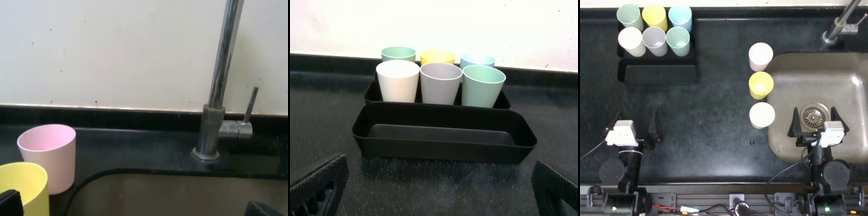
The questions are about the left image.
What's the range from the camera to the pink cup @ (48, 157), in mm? 292mm
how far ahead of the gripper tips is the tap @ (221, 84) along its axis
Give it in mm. 293mm
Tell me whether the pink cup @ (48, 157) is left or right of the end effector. Left
